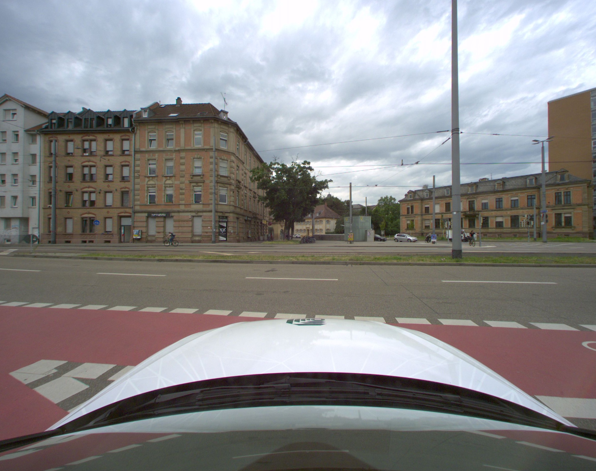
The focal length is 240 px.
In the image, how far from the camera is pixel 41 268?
10559mm

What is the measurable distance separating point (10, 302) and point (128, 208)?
2899 cm

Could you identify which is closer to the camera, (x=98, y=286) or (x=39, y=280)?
(x=98, y=286)

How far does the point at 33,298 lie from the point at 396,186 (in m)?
21.7

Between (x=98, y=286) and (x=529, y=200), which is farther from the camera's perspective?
(x=529, y=200)

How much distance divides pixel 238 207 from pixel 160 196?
956cm

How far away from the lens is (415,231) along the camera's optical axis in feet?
217

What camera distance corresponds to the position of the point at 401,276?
24.5ft

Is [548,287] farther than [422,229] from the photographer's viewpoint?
No

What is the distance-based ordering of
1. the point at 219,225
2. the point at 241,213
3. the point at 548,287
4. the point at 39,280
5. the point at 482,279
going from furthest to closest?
the point at 241,213
the point at 219,225
the point at 39,280
the point at 482,279
the point at 548,287

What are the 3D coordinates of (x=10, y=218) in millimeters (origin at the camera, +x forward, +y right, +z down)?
(31484, -37514, -2173)

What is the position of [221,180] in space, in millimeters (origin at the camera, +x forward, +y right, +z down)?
(29669, -9619, -6866)

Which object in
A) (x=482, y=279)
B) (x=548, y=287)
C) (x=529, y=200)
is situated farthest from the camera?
(x=529, y=200)

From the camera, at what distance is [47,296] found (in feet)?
19.8

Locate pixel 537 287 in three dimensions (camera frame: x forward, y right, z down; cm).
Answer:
(591, 609, 130)

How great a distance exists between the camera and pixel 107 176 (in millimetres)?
31005

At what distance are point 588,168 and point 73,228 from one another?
108846 mm

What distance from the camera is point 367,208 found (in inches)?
2945

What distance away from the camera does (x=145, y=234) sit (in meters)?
30.0

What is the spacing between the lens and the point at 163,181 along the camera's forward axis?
29708 mm

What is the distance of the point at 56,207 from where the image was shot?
3079 centimetres

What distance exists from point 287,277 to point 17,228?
43282 mm

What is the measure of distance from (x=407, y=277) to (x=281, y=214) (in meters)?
30.2
